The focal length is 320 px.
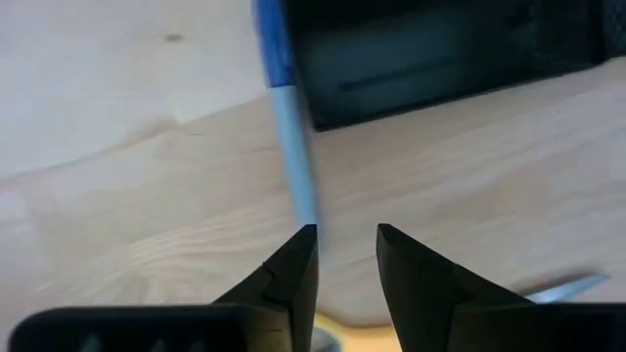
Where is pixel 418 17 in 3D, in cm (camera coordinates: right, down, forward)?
(4.5, -7.1, 13.8)

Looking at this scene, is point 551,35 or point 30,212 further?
point 30,212

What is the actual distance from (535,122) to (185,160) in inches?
6.59

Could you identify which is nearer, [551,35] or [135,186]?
[551,35]

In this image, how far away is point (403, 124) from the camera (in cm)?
14.8

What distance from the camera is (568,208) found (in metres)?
0.154

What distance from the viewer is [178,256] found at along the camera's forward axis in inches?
6.49

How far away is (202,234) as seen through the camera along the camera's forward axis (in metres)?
0.162

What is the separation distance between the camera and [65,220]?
16.2 centimetres

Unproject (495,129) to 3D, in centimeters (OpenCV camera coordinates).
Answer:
(8.4, -2.3, 14.7)

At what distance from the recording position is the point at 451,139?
0.489ft

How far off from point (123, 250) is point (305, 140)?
0.112 metres

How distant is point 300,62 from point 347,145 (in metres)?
0.043

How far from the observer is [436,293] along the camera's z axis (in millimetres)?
62

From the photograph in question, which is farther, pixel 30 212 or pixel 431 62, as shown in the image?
pixel 30 212

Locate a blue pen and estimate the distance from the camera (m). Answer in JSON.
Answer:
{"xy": [289, 127], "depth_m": 0.147}

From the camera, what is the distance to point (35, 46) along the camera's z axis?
0.475 ft

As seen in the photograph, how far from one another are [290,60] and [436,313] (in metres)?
0.117
